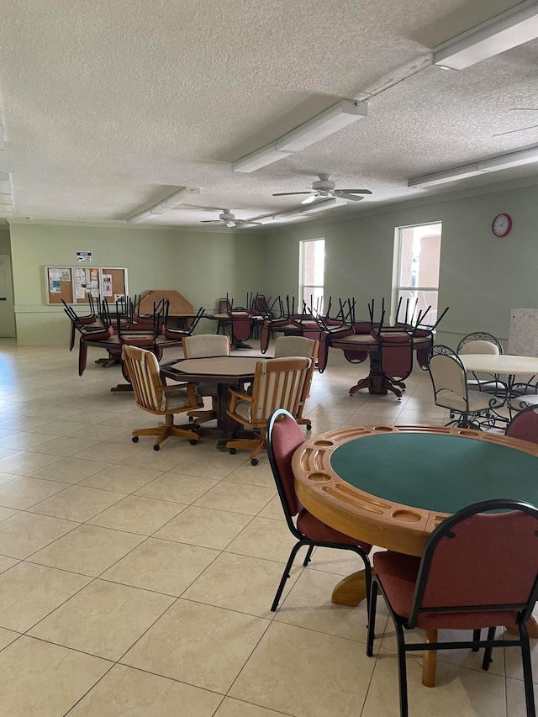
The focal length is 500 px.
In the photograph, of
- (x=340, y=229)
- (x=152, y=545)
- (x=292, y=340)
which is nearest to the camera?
(x=152, y=545)

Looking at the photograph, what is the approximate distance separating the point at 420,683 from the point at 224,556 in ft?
3.63

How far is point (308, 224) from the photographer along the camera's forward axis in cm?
1103

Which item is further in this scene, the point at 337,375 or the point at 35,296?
the point at 35,296

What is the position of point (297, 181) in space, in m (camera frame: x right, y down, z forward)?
(0.38, -2.40, 6.75)

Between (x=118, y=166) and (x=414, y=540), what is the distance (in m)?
5.60

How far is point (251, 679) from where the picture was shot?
1.76 m

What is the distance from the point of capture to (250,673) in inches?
70.6

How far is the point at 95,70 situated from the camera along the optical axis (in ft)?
10.3

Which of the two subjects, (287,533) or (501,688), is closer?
(501,688)

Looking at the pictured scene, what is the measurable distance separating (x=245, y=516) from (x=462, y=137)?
12.9 feet

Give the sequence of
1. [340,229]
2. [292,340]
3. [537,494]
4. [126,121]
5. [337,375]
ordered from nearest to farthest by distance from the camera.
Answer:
[537,494], [126,121], [292,340], [337,375], [340,229]

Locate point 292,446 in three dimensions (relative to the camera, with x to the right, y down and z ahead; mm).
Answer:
(101, 385, 2166)

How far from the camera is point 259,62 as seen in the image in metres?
2.99

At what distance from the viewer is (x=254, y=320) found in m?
10.4

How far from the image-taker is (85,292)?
11.3 meters

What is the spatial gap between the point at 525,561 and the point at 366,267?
27.4ft

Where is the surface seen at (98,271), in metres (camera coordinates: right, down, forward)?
(-3.88, -1.98, 11.33)

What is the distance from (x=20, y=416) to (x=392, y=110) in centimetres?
460

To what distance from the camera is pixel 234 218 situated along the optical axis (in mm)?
9250

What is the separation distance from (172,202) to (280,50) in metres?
5.29

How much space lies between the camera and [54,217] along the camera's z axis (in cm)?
1036

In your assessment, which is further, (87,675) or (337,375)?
(337,375)
